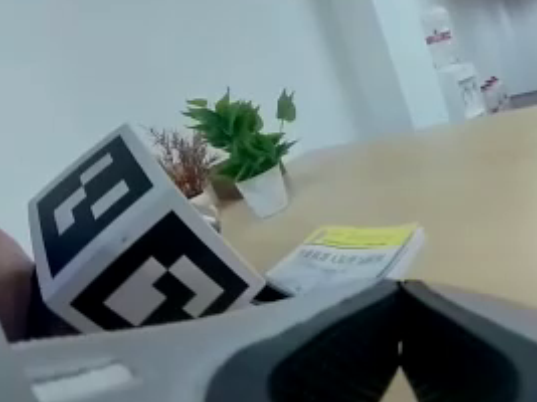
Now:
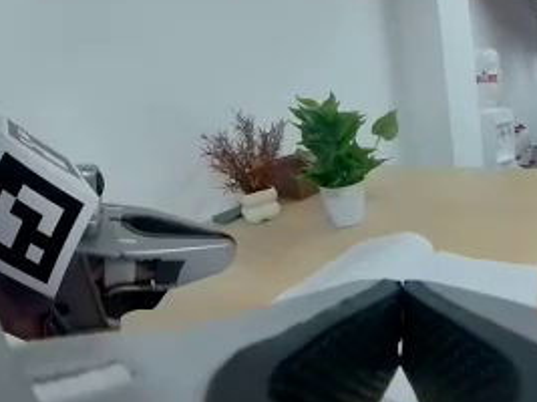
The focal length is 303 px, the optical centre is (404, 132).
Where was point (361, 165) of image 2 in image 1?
[265, 153]
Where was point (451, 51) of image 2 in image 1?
[388, 17]
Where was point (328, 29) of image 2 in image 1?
[250, 24]
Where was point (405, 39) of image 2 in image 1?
[339, 15]
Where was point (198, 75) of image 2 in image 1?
[122, 101]
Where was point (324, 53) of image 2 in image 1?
[251, 49]
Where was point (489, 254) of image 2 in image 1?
[383, 219]
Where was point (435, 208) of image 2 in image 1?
[357, 179]
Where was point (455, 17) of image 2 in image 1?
out of view
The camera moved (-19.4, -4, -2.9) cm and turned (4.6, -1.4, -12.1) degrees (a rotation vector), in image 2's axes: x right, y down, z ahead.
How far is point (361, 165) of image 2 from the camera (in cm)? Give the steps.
Same point in image 1: (265, 153)
Lens distortion: too large to triangulate
Estimated depth ≈ 64.6 cm
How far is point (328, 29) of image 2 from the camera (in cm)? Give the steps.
Same point in image 1: (250, 24)
Lens distortion: too large to triangulate
Estimated depth ≈ 122.4 cm
